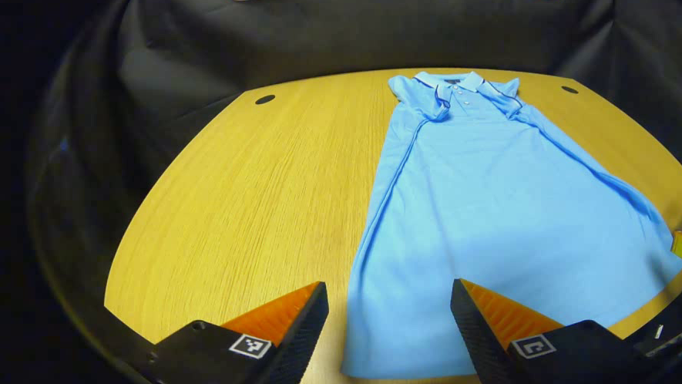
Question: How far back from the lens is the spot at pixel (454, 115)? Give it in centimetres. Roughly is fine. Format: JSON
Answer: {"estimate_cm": 35}

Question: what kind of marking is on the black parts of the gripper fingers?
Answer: they have square black and white markers on them, a bit like simple qr codes.

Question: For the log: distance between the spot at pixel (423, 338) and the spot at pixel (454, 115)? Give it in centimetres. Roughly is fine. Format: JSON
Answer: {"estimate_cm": 36}

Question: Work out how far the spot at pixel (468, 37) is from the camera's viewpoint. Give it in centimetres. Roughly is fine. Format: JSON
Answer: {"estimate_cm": 46}

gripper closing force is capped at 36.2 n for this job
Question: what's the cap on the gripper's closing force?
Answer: the closing force is capped at 36.2 n.

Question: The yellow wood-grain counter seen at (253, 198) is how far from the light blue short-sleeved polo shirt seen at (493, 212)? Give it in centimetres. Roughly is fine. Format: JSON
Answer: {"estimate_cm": 27}

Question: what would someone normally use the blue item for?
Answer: it's normally worn on the upper body as clothing.

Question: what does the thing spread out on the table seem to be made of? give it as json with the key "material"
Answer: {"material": "fabric"}

